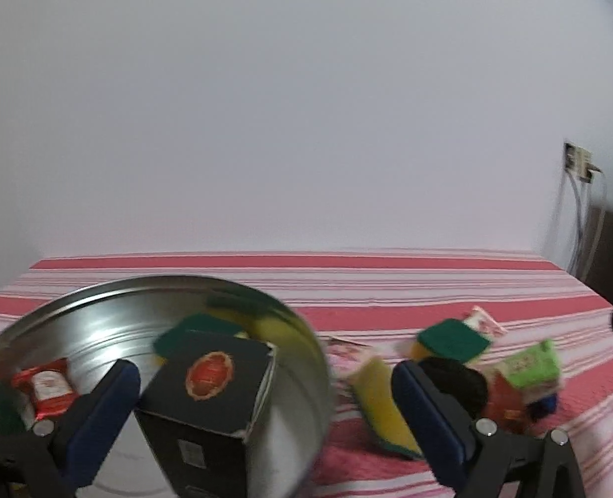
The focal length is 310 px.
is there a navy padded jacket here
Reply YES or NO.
NO
Distance to the spot at x=404, y=235 exceeds distance to the spot at x=512, y=305 by how much? Answer in a sentence.
The range offset of the spot at x=404, y=235 beyond the spot at x=512, y=305 is 7.8 in.
For this photo, is the spot at x=31, y=307 or the spot at x=210, y=317 closer to the camera? Answer in a sentence.
Looking at the spot at x=31, y=307 and the spot at x=210, y=317, what sits nearer the lens is the spot at x=210, y=317.
Locate a red emblem and estimate the distance from the camera (inches).
x=210, y=374, 4.4 in
How far is it from the round metal tin seen at x=25, y=334 over to the spot at x=357, y=94? Answer in a sentence.
The 3D distance between the round metal tin seen at x=25, y=334 and the spot at x=357, y=94 comes to 23.0 in.
